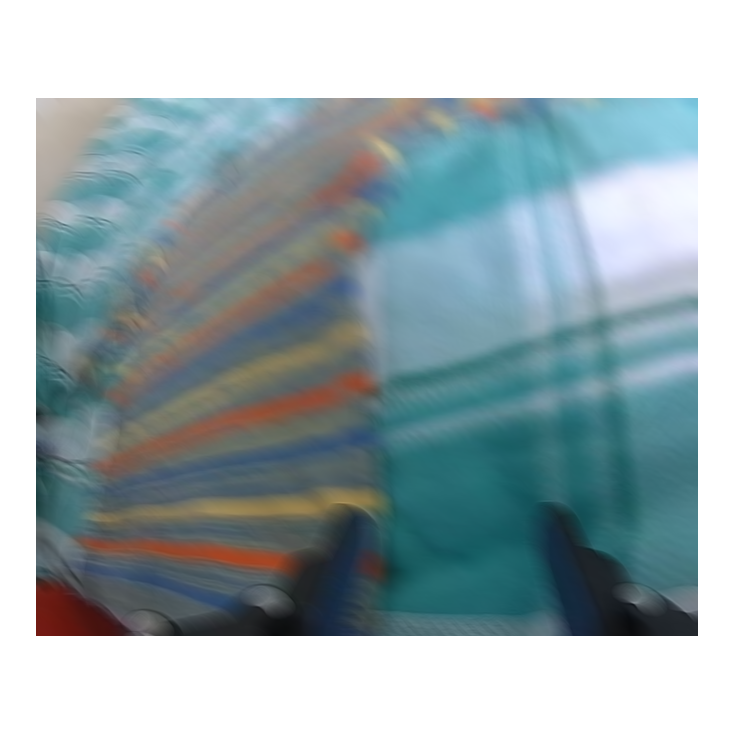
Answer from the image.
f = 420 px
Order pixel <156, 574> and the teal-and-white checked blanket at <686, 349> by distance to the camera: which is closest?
the teal-and-white checked blanket at <686, 349>
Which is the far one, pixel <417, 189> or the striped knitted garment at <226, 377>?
The more distant is the striped knitted garment at <226, 377>.
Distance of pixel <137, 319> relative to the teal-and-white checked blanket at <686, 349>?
The distance is about 21 inches.
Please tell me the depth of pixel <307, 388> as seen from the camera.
Looks like 8 inches.
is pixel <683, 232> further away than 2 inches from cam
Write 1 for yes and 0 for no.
1
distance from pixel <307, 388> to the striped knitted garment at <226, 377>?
I'd say 3 inches.
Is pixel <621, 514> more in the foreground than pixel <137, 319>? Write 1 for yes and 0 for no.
1
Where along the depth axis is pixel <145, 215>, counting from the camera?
26 inches from the camera.
